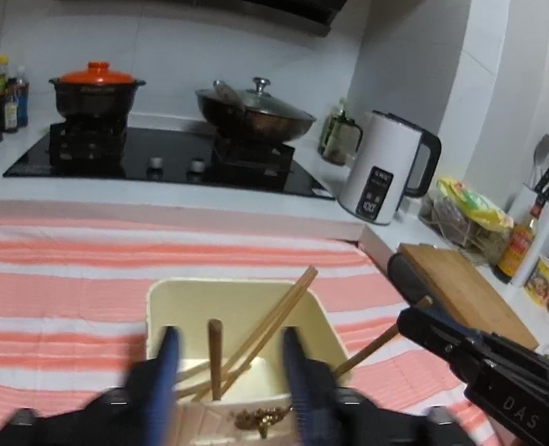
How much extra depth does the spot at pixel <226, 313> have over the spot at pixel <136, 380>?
0.227 meters

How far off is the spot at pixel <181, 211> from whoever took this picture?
0.540 meters

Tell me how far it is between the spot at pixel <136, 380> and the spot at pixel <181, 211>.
0.487 meters

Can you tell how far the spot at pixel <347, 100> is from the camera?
1.160 meters

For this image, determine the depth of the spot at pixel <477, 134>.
0.809 meters

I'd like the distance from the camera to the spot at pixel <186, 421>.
0.183 meters

